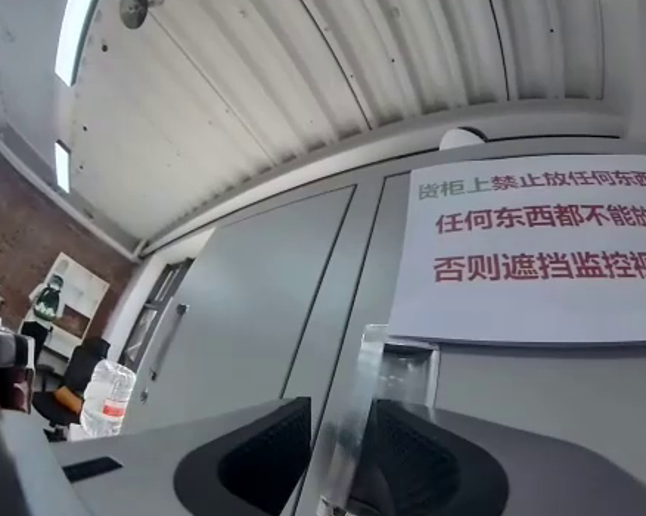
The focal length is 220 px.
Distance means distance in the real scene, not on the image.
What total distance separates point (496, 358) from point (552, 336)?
2.6cm

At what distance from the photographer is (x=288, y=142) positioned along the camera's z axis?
4.541 ft

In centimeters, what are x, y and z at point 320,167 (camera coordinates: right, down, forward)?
(-1.8, -51.0, 123.4)

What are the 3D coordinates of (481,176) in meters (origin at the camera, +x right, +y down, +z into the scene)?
(0.111, -0.063, 0.135)

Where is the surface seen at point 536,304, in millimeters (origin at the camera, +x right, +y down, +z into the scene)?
(93, 17, 71)

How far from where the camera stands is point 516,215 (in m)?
0.102

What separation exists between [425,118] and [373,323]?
1206 mm

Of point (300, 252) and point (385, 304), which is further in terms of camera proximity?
point (300, 252)

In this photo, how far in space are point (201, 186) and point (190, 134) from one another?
54.7cm

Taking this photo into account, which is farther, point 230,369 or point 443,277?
point 230,369

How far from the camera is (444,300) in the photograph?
0.323ft

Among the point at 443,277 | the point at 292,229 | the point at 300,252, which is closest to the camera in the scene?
the point at 443,277

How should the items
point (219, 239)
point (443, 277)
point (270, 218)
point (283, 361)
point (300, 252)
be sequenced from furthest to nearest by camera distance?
1. point (219, 239)
2. point (270, 218)
3. point (300, 252)
4. point (283, 361)
5. point (443, 277)

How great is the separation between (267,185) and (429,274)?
1.503 metres

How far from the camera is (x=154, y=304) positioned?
270.3cm

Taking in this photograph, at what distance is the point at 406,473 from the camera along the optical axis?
0.056m

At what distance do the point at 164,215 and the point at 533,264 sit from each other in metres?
3.384

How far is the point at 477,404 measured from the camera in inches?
2.51

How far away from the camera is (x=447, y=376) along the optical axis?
0.254 ft

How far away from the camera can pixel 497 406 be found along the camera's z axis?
59 mm

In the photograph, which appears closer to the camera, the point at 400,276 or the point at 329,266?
the point at 400,276

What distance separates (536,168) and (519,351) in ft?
0.433

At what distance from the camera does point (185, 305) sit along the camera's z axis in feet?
0.891
